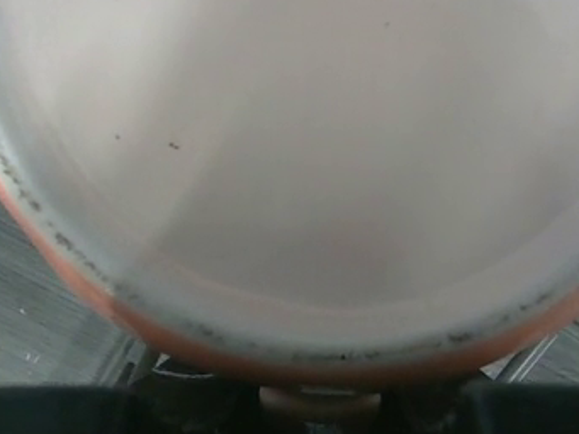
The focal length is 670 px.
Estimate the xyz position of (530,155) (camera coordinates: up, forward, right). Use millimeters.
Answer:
(7, 77, 29)

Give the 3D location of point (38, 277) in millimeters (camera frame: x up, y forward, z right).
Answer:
(-19, 219, -81)

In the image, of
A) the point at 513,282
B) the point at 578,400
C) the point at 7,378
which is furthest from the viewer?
the point at 7,378

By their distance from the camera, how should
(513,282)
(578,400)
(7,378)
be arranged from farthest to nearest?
1. (7,378)
2. (513,282)
3. (578,400)

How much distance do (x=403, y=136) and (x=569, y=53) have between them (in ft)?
0.074

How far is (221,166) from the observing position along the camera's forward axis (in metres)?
0.080

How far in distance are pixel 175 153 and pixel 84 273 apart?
0.017 metres

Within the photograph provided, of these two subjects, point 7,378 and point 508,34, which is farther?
point 7,378

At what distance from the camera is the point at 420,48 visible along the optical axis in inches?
3.11

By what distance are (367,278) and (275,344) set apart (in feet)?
0.042

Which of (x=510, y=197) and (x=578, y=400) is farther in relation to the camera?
(x=510, y=197)

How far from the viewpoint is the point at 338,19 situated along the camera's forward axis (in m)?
0.080

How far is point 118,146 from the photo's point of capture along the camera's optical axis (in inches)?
3.22

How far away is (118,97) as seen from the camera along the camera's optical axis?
3.24 inches

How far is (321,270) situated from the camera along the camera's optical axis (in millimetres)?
77

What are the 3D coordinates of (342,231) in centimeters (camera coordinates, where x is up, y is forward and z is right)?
(-0.2, 7.7, 0.6)

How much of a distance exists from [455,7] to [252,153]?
0.030 metres

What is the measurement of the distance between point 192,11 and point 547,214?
0.049 metres

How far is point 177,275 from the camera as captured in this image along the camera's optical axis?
0.078 m

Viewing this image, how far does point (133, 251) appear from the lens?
0.079 m

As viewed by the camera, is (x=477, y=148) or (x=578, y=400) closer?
(x=578, y=400)

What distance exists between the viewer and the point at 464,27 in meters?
0.079
